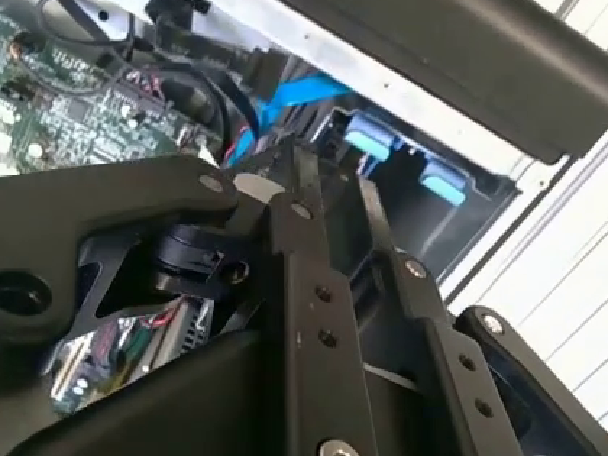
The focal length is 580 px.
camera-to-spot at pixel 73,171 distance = 3.7 in
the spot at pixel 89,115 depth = 13.3 in
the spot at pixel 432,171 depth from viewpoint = 7.9 in
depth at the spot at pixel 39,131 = 13.6 in
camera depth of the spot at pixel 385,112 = 7.6 in
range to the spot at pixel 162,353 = 13.3 in
